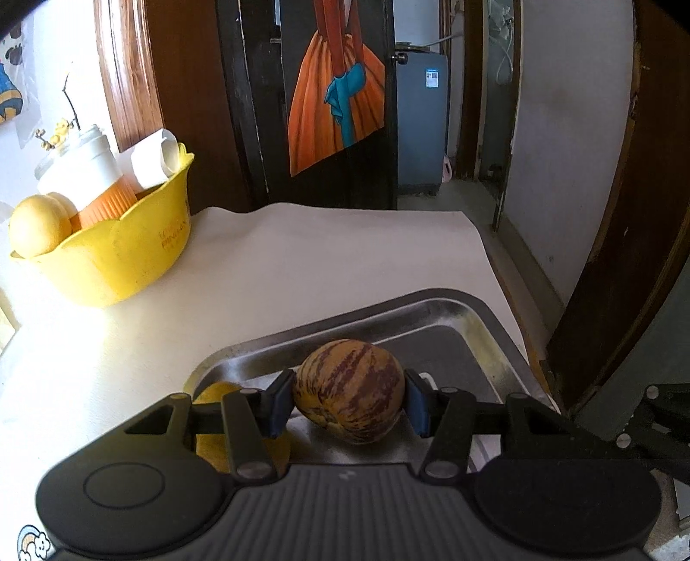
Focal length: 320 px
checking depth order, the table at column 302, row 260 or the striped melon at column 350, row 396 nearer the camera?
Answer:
The striped melon, I think.
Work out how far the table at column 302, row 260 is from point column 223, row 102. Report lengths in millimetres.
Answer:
roughly 367mm
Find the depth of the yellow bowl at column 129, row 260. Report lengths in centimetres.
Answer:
About 22.3cm.
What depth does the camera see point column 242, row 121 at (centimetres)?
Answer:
Looks like 48.6cm.
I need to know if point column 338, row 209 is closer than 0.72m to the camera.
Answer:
yes
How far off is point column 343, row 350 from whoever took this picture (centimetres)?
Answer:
The camera is 13.2cm from point column 343, row 350.
